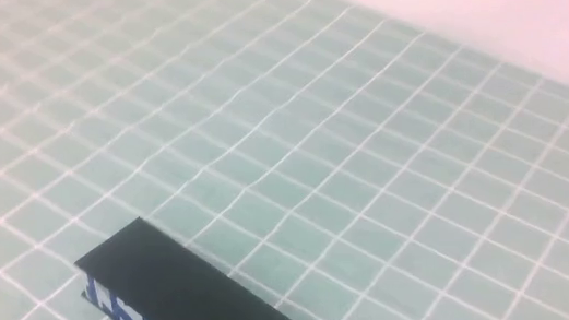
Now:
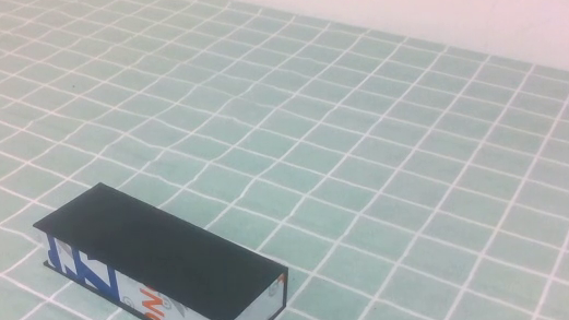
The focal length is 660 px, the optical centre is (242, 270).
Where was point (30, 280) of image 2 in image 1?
[68, 311]
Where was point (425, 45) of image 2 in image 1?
[473, 58]
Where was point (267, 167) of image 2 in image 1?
[301, 199]
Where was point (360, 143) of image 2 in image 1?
[396, 177]
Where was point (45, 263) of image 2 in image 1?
[82, 294]
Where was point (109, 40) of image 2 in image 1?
[152, 25]
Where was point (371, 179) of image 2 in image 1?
[403, 222]
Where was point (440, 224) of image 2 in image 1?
[465, 281]
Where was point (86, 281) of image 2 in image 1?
[121, 319]
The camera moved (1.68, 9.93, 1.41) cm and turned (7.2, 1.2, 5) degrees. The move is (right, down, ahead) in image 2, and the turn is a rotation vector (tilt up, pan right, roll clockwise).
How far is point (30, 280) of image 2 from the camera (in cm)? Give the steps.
In image 1: (68, 311)
Lens distortion: small
Corrected for the turn = (68, 311) rotated by (-7.2, -1.2, -5) degrees = (58, 412)
Parallax in y = 412 - 280 = 132 px
Pixels from centre = 412 - 270 = 142 px
Depth = (focal length × move down - pixels from centre × move ahead) / parallax = (660 × 9.93 - 142 × 1.41) / 132 = (6553.8 - 200.22) / 132 = 6353.58 / 132 = 48.1 cm
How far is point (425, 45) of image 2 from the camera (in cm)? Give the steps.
In image 1: (473, 58)
Lens distortion: small
Corrected for the turn = (473, 58) rotated by (-7.2, -1.2, -5) degrees = (435, 130)
Parallax in y = 130 - 45 = 85 px
Pixels from centre = 130 - 270 = -140 px
Depth = (focal length × move down - pixels from centre × move ahead) / parallax = (660 × 9.93 - (-140) × 1.41) / 85 = (6553.8 - (-197.4)) / 85 = 6751.2 / 85 = 79.4 cm
